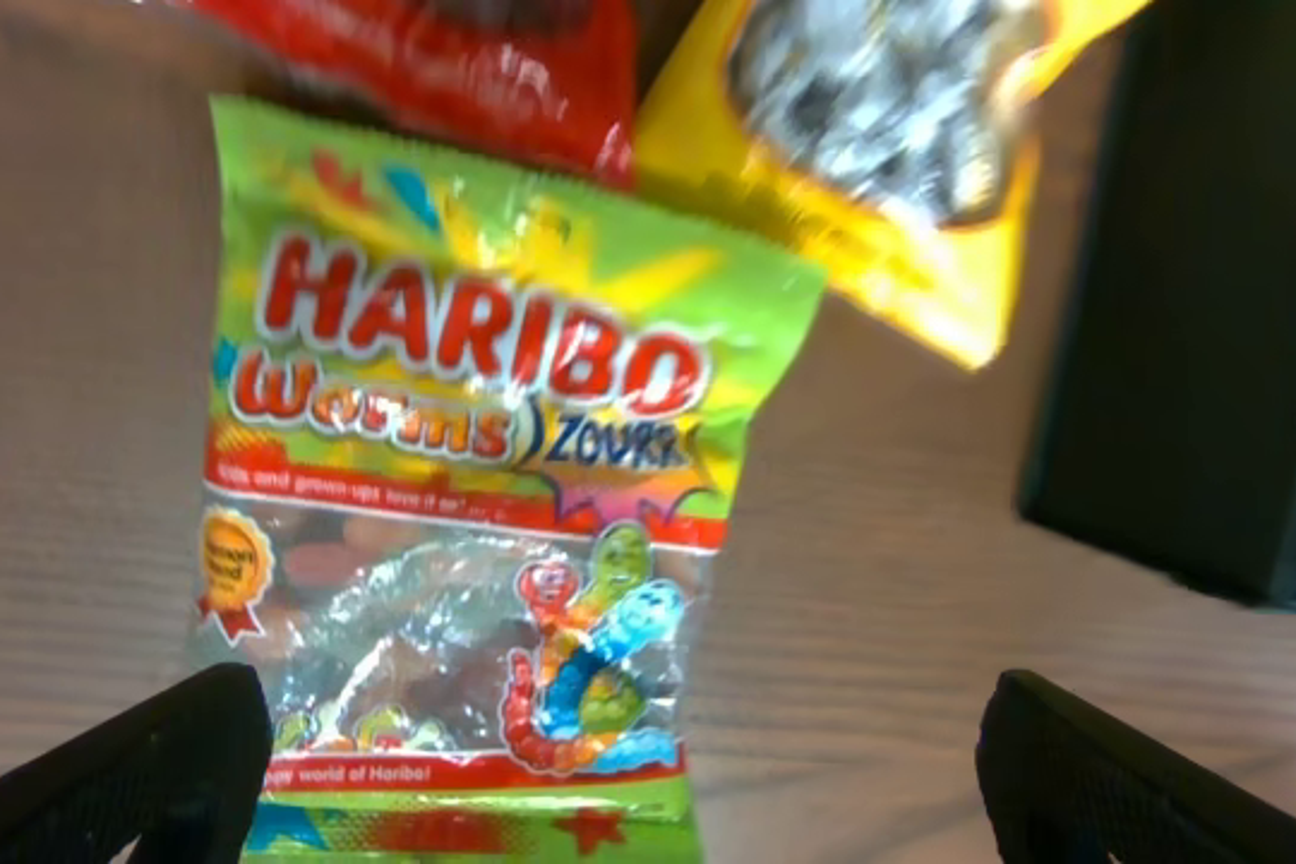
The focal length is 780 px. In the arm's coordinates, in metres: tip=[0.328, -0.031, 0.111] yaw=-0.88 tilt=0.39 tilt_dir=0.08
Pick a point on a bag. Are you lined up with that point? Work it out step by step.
Bag: pixel (481, 483)
Where the gripper would land: (519, 514)
Error right in the picture ≈ -0.009 m
Error up in the picture ≈ 0.008 m
Picture right, in the arm's axes = (cos(yaw), sin(yaw)) = (cos(-0.88), sin(-0.88)) = (0.637, -0.771)
Picture up, in the arm's axes = (-sin(yaw), cos(yaw)) = (0.771, 0.637)
Move = error right · picture right + error up · picture up = -0.009 · (0.637, -0.771) + 0.008 · (0.771, 0.637) = (0.000, 0.012) m
Goal = tip + move = (0.328, -0.031) + (0.000, 0.012) = (0.328, -0.019) m
Length of the move = √(0.000² + 0.012²) = 0.012 m
Lined up (within 0.02 m)? 0.012 < 0.02, so yes
